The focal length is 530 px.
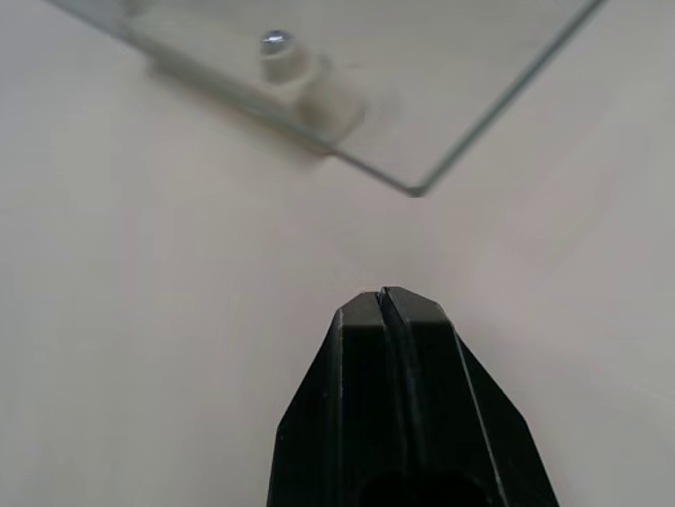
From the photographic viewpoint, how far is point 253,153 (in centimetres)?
15.8

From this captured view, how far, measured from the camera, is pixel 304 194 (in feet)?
0.466

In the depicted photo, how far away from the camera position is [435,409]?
0.062 m

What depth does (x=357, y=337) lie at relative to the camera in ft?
0.240

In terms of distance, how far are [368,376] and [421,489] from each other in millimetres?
15

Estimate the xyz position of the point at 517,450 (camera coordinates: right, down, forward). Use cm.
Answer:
(2.1, 2.3, 6.1)

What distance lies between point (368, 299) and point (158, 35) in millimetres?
126

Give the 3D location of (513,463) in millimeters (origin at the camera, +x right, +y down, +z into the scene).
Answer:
(21, 24, 59)

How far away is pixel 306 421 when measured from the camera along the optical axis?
0.211 feet

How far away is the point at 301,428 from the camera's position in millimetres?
64

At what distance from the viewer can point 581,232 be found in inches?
4.39

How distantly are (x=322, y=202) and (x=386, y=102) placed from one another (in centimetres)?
3.3

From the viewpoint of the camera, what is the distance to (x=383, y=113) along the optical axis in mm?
142

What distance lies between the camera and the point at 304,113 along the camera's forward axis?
144 mm

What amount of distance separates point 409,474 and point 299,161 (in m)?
0.106

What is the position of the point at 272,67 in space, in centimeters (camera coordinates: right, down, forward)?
(-1.7, -4.8, 13.7)

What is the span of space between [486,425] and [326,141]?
0.100 m

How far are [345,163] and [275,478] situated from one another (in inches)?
3.75
